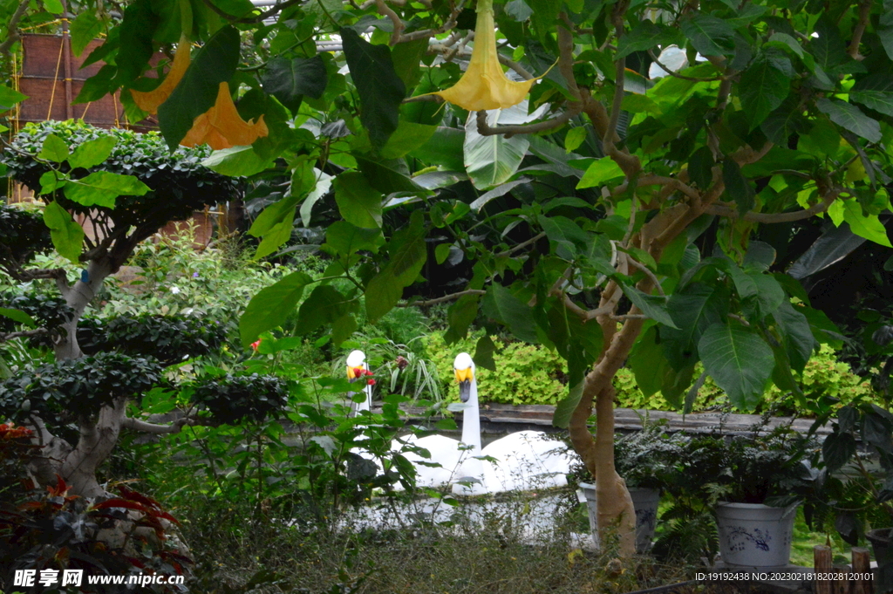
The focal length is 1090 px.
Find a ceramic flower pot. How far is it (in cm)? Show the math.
Pixel: (640, 507)
Edges: (581, 497), (657, 522)
Size in the image = √((657 - 581)² + (522 - 497)²) = 80 px
Actual size ≈ 33.8 cm
Depth = focal length × actual size / size in the image = 1090 × 33.8 / 80 = 460.5 cm
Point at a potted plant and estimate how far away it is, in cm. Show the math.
Pixel: (752, 490)
Edges: (739, 435), (768, 565)
Size in the image = √((768 - 739)² + (565 - 435)²) = 133 px
Actual size ≈ 54.9 cm
Depth = focal length × actual size / size in the image = 1090 × 54.9 / 133 = 449.9 cm
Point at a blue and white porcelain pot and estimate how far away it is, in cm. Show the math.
Pixel: (754, 534)
Edges: (716, 525), (790, 542)
Size in the image = √((790 - 716)² + (542 - 525)²) = 76 px
Actual size ≈ 30.8 cm
Depth = focal length × actual size / size in the image = 1090 × 30.8 / 76 = 441.7 cm
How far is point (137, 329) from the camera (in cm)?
420.5
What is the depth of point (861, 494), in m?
4.315
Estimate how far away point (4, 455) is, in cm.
386.7
